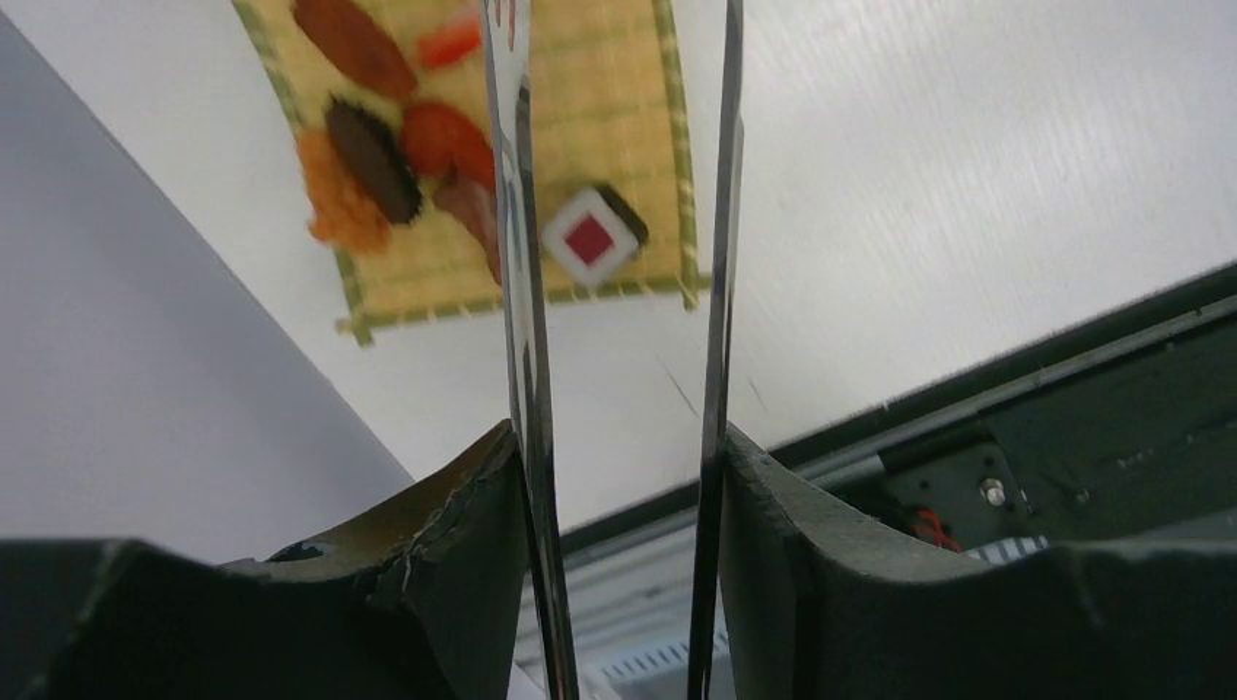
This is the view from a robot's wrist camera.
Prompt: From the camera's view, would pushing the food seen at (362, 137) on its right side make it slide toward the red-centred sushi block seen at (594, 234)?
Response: No

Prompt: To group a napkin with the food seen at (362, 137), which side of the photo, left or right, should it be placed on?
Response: Left

